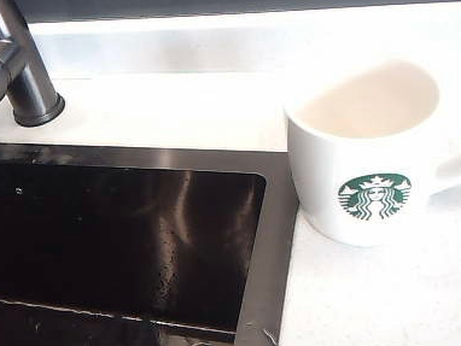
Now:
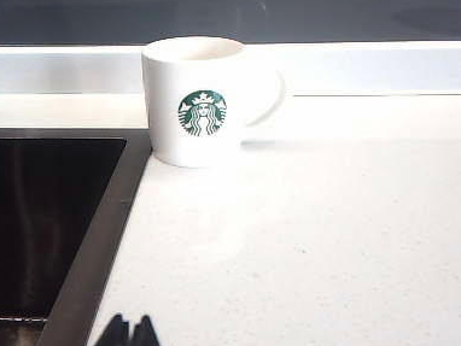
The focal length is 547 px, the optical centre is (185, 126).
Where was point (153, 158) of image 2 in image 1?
[303, 221]
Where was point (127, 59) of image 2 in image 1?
[258, 32]
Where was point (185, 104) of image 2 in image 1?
[348, 187]
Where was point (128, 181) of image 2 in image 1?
[272, 276]
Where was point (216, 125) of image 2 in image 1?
[395, 208]
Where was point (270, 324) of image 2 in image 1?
out of view
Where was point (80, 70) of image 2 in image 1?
[202, 46]
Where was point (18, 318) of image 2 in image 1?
[162, 322]
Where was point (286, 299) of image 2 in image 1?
out of view
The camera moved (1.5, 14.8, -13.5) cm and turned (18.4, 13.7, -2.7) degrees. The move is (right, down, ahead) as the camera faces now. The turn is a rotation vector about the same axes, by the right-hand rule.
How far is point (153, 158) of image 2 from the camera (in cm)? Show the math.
In image 1: (303, 221)
Lens distortion: small
Without the rotation = (303, 221) rotated by (-18.4, -13.7, 2.7) degrees = (166, 419)
Parallax in y = 419 - 158 = 261 px
Pixels from centre = 419 - 126 = 293 px
Depth = (focal length * move down - pixels from centre * move ahead) / parallax = (547 * 14.8 - 293 * (-13.5)) / 261 = (8095.6 - (-3955.5)) / 261 = 12051.1 / 261 = 46.2 cm
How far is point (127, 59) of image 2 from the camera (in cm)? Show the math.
In image 1: (258, 32)
Lens distortion: small
Without the rotation = (258, 32) rotated by (-18.4, -13.7, 2.7) degrees = (126, 210)
Parallax in y = 210 - 59 = 151 px
Pixels from centre = 210 - 126 = 84 px
Depth = (focal length * move down - pixels from centre * move ahead) / parallax = (547 * 14.8 - 84 * (-13.5)) / 151 = (8095.6 - (-1134)) / 151 = 9229.6 / 151 = 61.1 cm
